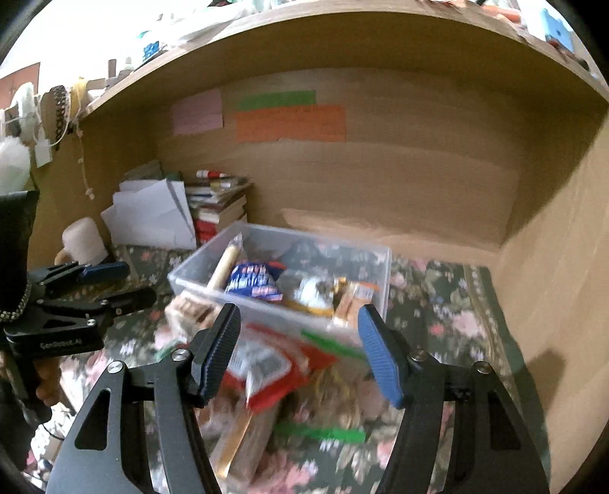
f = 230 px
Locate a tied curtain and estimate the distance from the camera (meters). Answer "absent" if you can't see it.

absent

